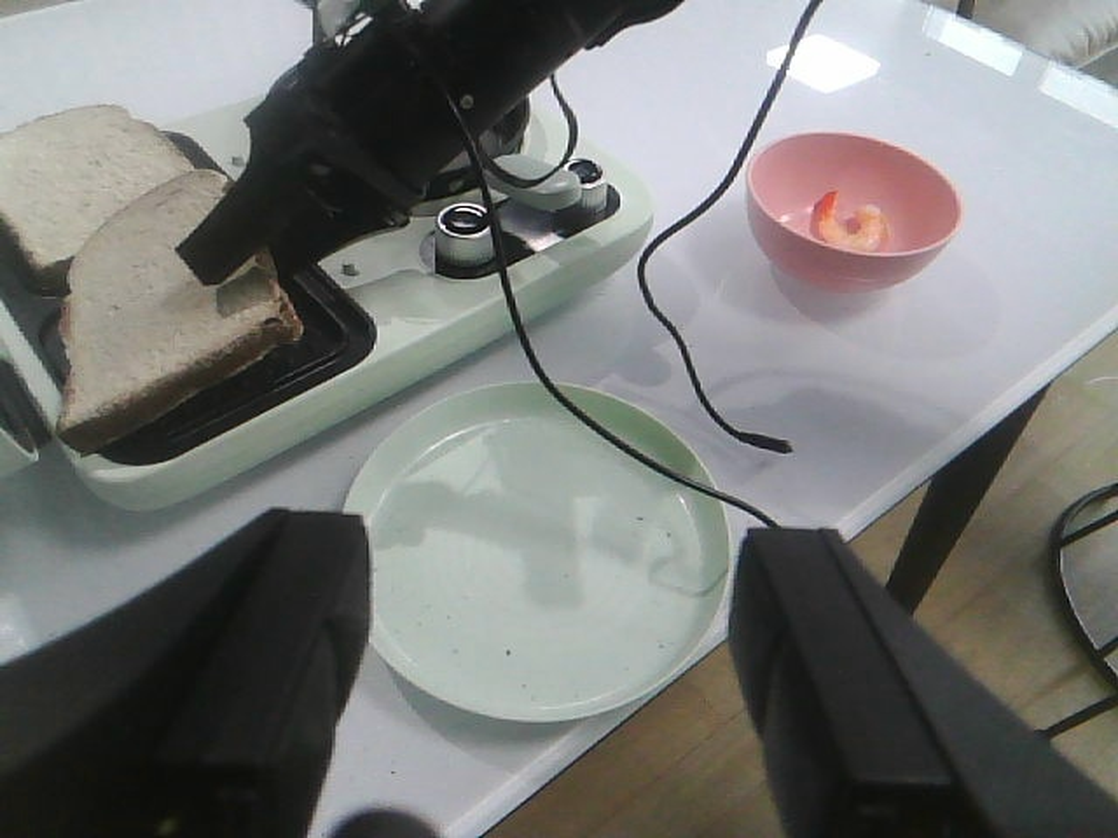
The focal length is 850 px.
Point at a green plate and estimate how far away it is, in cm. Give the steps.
Position in the image: (549, 576)
Opposite edges: (366, 462), (680, 668)
Span in the image = sqrt((680 - 366)**2 + (668 - 462)**2) = 376 px
Actual span ~ 17.8 cm
Distance = focal length * actual span / span in the image = 850 * 17.8 / 376 = 40.2 cm
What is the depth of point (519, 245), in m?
0.483
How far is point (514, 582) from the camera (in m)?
0.402
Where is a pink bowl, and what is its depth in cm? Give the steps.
Position in the image: (806, 166)
Opposite edges: (748, 212), (959, 212)
Span in the image = 959 - 748 = 211 px
Actual span ~ 13.5 cm
Distance = focal length * actual span / span in the image = 850 * 13.5 / 211 = 54.4 cm
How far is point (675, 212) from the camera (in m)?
0.618
